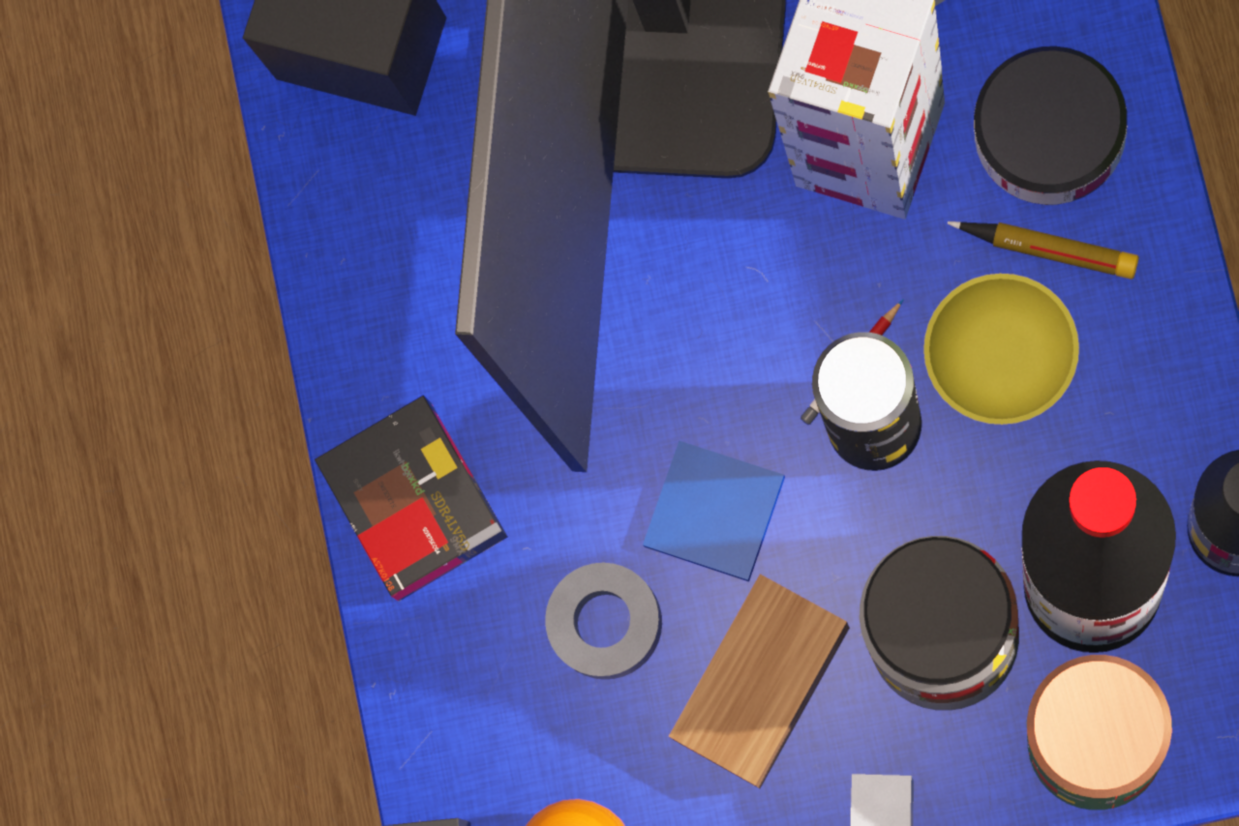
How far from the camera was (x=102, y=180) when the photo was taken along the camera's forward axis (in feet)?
9.528

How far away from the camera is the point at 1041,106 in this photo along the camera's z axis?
5.976ft

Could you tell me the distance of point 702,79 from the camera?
1875 millimetres

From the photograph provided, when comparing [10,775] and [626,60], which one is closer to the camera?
[626,60]

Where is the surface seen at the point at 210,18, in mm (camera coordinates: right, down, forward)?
(-365, -352, 2919)

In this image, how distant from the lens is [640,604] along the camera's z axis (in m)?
1.815

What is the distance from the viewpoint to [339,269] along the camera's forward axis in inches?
74.50

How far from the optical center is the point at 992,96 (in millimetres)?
1826

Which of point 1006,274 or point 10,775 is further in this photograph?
point 10,775

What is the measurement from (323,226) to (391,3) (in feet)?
0.482

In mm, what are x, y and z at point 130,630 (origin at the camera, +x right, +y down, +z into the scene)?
(-423, 188, 2826)

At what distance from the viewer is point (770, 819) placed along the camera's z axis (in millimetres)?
1804

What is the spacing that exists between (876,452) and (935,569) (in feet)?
0.332

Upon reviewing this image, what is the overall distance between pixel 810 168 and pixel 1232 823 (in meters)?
1.065

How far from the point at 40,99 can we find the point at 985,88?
1.317m

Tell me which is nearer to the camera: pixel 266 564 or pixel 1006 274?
pixel 1006 274

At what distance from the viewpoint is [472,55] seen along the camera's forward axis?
6.253ft

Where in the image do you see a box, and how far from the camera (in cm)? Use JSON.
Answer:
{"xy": [410, 498], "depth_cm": 183.6}
